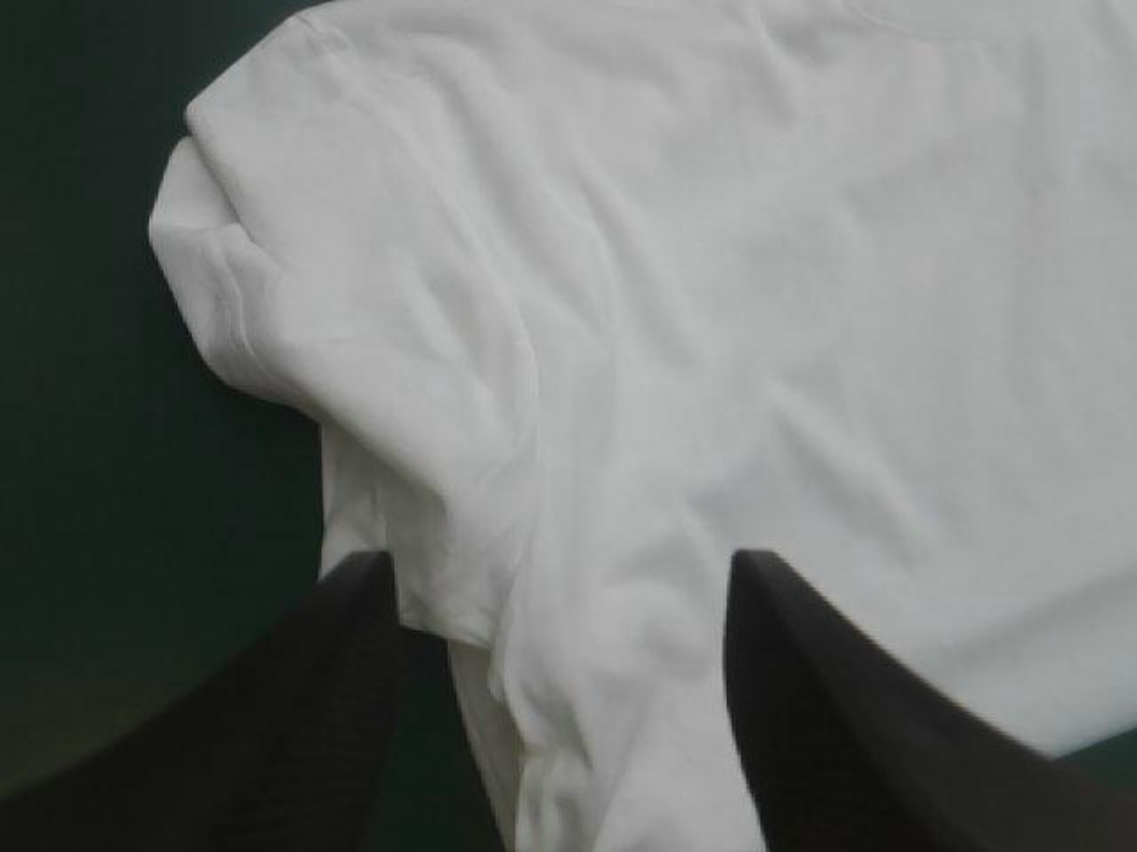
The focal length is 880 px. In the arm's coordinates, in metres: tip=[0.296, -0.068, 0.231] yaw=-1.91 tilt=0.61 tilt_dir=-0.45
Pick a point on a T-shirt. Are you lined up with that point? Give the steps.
T-shirt: at (748, 320)
Spot straight below the gripper: (535, 606)
Gap right in the image ≈ 0.073 m
Gap up in the image ≈ 0.088 m
Image right, in the arm's axes = (cos(yaw), sin(yaw)) = (cos(-1.91), sin(-1.91)) = (-0.333, -0.943)
Image up, in the arm's axes = (-sin(yaw), cos(yaw)) = (0.943, -0.333)
Move = gap right × image right + gap up × image up = 0.073 × (-0.333, -0.943) + 0.088 × (0.943, -0.333) = (0.059, -0.098) m
Target = tip + move = (0.296, -0.068) + (0.059, -0.098) = (0.355, -0.166) m
Distance to move = √(0.059² + (-0.098)²) = 0.114 m
Lined up (within 0.02 m)? 0.114 ≥ 0.02, so no
